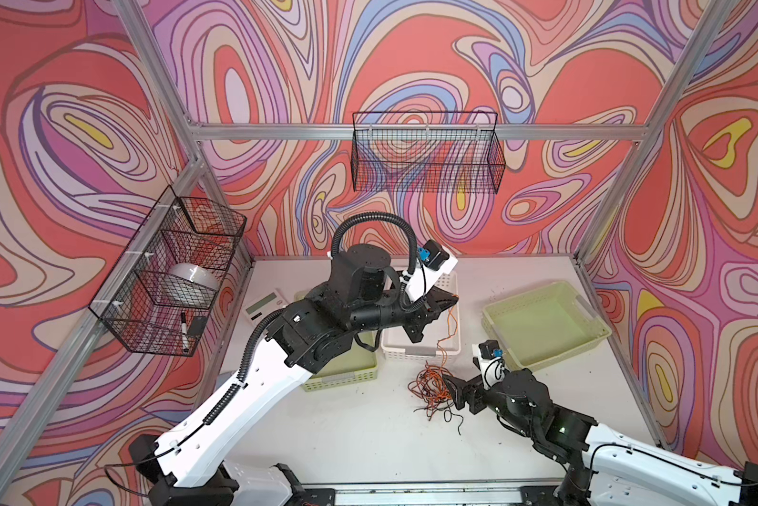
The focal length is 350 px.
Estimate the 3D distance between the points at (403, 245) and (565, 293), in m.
0.556
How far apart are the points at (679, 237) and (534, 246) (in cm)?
47.0
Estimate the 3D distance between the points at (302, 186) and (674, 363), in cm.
111.1
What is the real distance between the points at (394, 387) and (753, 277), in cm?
78.7
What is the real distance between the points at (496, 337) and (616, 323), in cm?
44.8
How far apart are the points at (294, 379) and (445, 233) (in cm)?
91.5
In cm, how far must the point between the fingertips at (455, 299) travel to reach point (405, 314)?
11.7
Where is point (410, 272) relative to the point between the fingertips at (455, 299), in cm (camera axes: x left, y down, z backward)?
7.9, -3.9, 10.2
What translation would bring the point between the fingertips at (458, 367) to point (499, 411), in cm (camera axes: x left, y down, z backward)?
-5.6, 5.6, 12.4
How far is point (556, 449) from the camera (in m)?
0.570
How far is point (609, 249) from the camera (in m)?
1.133
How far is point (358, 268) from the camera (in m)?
0.412
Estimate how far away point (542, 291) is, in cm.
104.8
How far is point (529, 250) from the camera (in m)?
1.288
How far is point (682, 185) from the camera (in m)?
0.836
